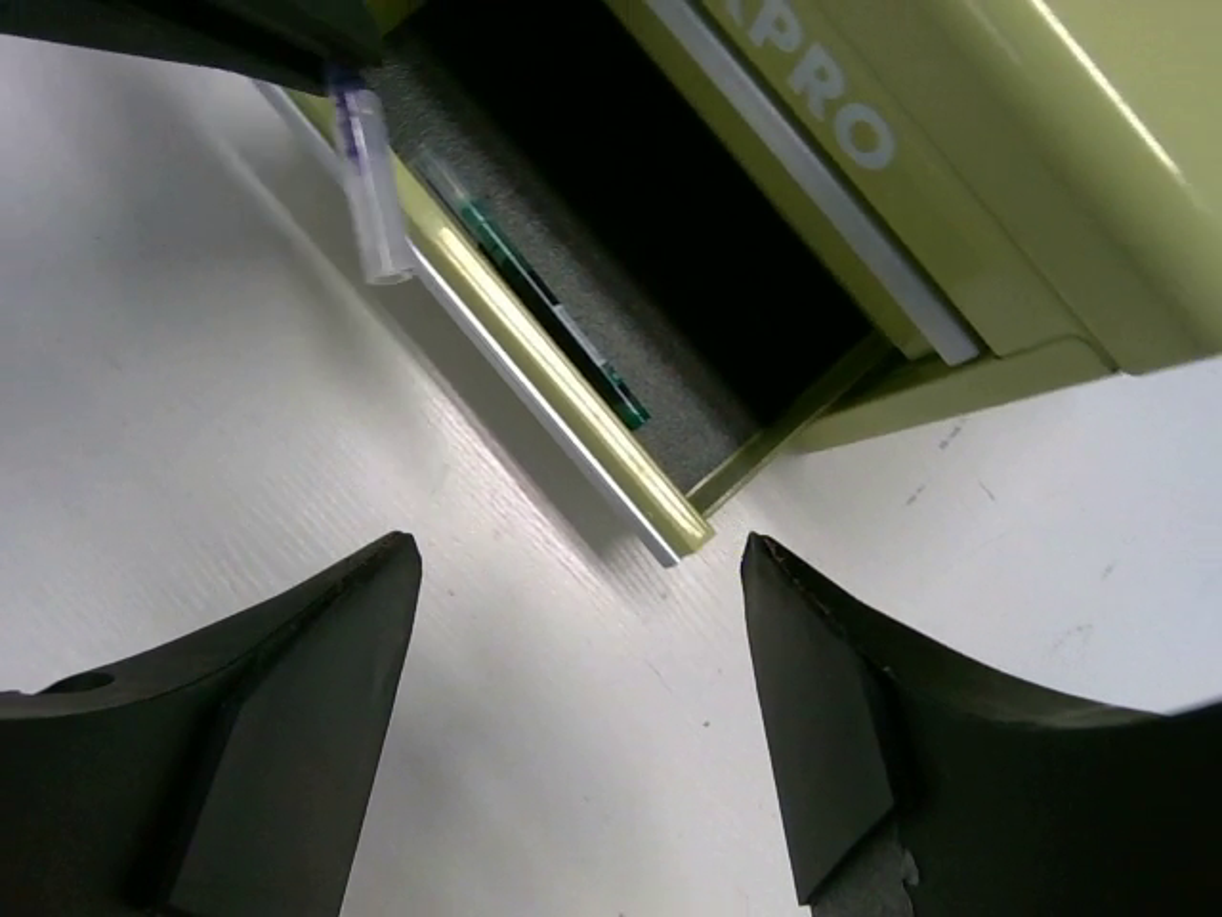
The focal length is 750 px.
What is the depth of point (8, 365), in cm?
29.0
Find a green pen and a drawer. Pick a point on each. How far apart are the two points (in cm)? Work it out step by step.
Green pen: pixel (468, 211), depth ≈ 29.8 cm
Drawer: pixel (728, 325), depth ≈ 31.9 cm
Difference in the image plane ≈ 11.5 cm
Depth difference = 31.9 - 29.8 = 2.1 cm
Total distance = sqrt(difference in the image plane^2 + depth difference^2) = sqrt(11.5^2 + 2.1^2) = 11.7 cm
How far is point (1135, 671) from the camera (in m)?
0.36
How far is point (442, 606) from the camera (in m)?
0.31
